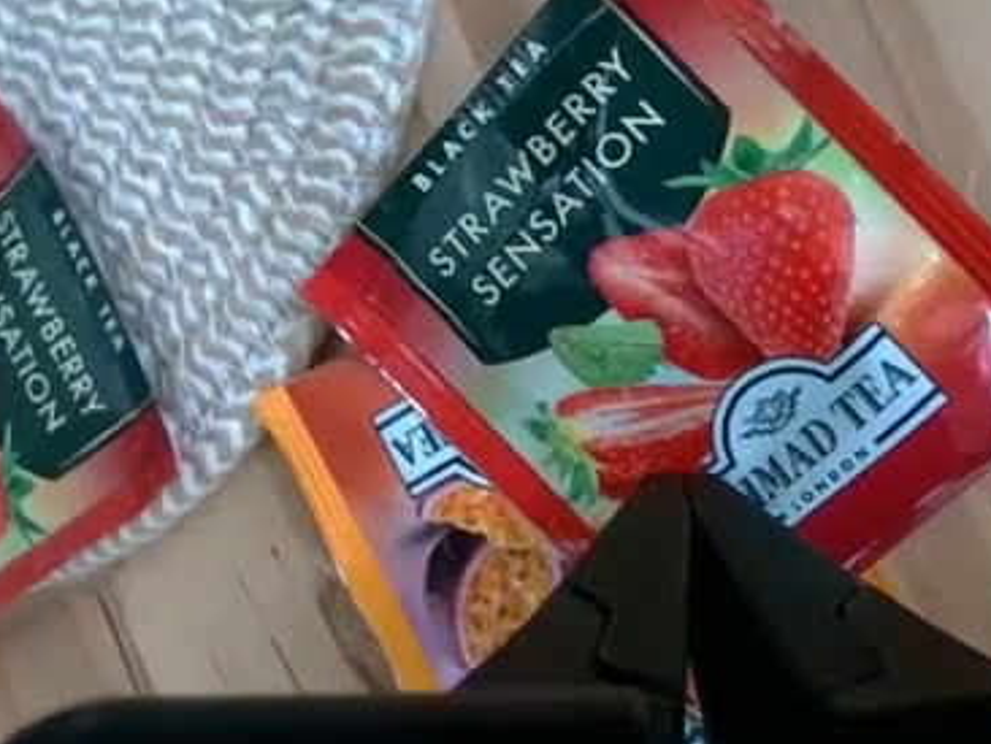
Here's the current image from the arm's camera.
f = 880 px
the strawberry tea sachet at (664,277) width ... 7.5 centimeters
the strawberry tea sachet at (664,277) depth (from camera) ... 10.7 centimeters
